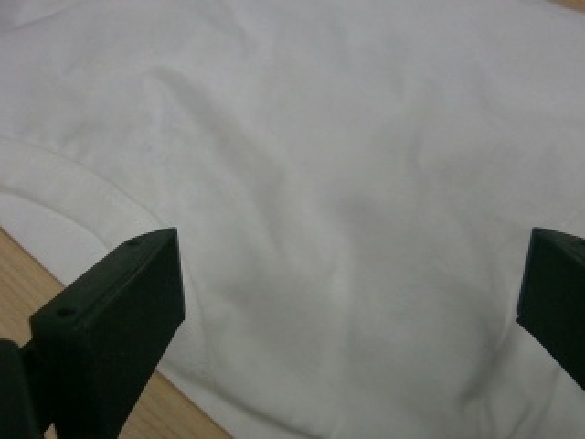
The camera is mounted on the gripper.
1. Give the range difference of the surface at (66, 68) relative to the surface at (295, 322). In mm, please. Return JSON.
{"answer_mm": 49}
2. does the surface at (180, 238) exceed 60mm in distance from the camera
Return JSON.
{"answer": true}
3. What's the distance from my viewpoint to the surface at (340, 169)? In mm, please. Return JSON.
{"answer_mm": 153}
4. Quick one: depth of the surface at (461, 63)? In mm, please. Return JSON.
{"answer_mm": 176}
5. The surface at (158, 319) or the surface at (366, 169): which one is farther away from the camera? Return JSON.
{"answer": "surface at (366, 169)"}
6. Estimate the distance that separates the surface at (366, 169) and the surface at (158, 319). In mm, please. Return JSON.
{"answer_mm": 97}
7. Distance between the surface at (180, 238) and the surface at (461, 63) please
In mm, please. Return JSON.
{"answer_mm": 144}
